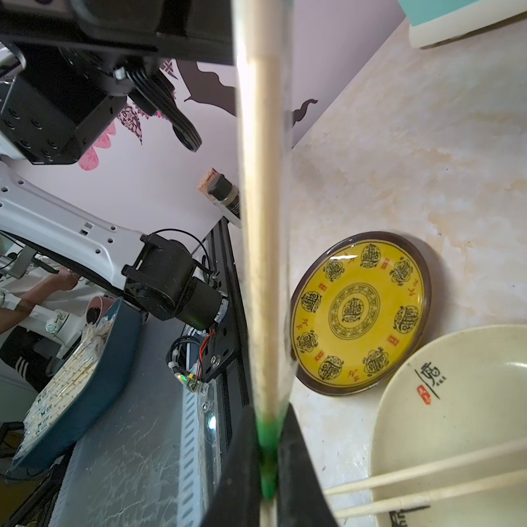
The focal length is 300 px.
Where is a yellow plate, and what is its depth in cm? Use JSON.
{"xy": [362, 295], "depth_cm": 28.1}
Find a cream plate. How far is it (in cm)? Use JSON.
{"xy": [494, 385], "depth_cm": 17.2}
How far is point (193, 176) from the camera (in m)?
0.682
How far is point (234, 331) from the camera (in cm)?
40.5
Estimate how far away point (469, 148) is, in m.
0.286
